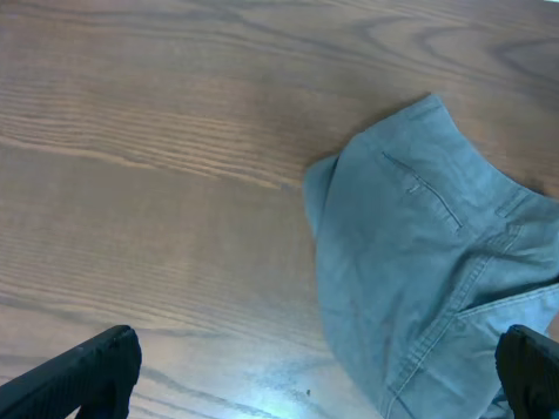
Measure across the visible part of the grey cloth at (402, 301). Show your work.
Actual span ≈ 30.4 cm
Edge pixels: (347, 372), (502, 175)
Span in the image = sqrt((502 - 347)^2 + (372 - 175)^2) = 251 px
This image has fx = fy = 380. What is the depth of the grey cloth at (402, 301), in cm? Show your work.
Depth = focal length * actual span / span in the image = 380 * 30.4 / 251 = 46.0 cm
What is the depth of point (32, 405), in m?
0.061
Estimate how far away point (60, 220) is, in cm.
46.8
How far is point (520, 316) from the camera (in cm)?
39.9
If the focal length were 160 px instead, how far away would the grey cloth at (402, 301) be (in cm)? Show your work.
Depth = focal length * actual span / span in the image = 160 * 30.4 / 251 = 19.4 cm
